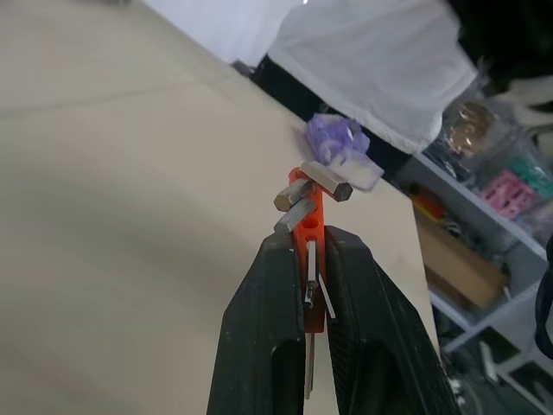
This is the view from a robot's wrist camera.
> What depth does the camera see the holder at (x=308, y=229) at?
0.09 m.
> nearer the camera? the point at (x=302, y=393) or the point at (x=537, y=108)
The point at (x=302, y=393).
